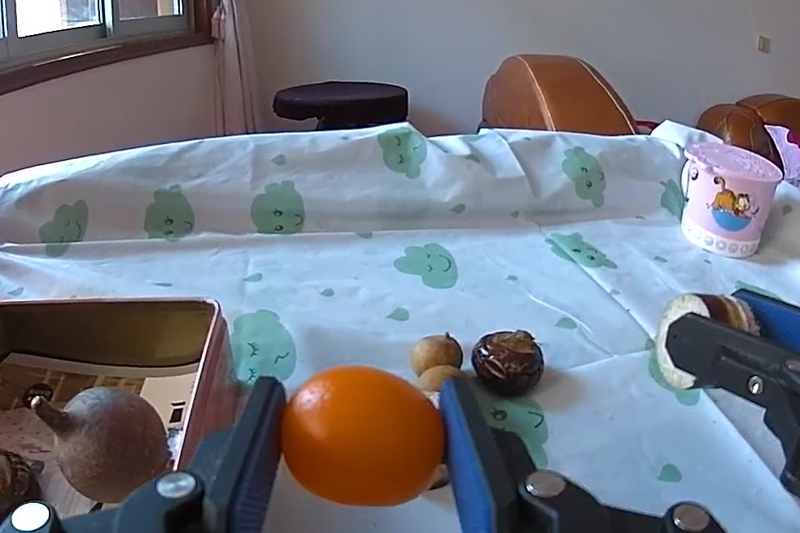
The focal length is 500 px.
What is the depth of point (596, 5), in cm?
204.4
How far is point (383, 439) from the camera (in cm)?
10.0
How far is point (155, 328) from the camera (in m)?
0.234
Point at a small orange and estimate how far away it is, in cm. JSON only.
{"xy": [359, 433], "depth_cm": 10.0}
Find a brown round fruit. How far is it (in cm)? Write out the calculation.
Location: (431, 352)
Opposite edges: (410, 359), (462, 348)
Apparent size = sqrt((462 - 410)^2 + (359 - 348)^2) = 53 px
Real size: about 2.6 cm
Depth = focal length * real size / apparent size = 500 * 2.6 / 53 = 24.5 cm
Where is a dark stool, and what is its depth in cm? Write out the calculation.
Location: (341, 106)
Opposite edges: (273, 109), (407, 100)
Apparent size = sqrt((407 - 273)^2 + (109 - 100)^2) = 134 px
Real size: about 57.1 cm
Depth = focal length * real size / apparent size = 500 * 57.1 / 134 = 213.1 cm
